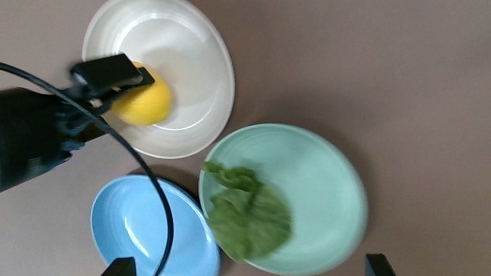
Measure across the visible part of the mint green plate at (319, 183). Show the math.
Real size ≈ 18.6 cm
Edges: (265, 124), (325, 270)
Apparent size = √((325 - 265)² + (270 - 124)²) = 158 px
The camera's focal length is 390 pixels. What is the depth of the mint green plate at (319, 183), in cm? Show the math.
Depth = focal length × real size / apparent size = 390 × 18.6 / 158 = 45.9 cm
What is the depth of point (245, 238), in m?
0.467
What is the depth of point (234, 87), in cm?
44.9
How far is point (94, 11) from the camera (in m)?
0.478
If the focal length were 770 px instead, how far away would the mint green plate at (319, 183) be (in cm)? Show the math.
Depth = focal length × real size / apparent size = 770 × 18.6 / 158 = 90.6 cm
